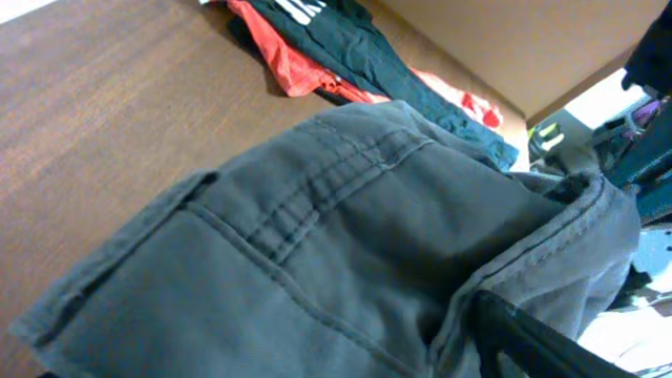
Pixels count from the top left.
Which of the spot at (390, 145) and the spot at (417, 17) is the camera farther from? The spot at (417, 17)
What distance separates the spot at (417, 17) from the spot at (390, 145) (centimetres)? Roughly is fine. 80 centimeters
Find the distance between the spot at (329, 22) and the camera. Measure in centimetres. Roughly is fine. 58 centimeters
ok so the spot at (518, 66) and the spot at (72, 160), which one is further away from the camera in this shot The spot at (518, 66)
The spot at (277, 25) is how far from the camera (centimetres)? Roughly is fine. 51 centimeters
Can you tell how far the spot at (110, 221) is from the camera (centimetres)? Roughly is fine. 32 centimeters
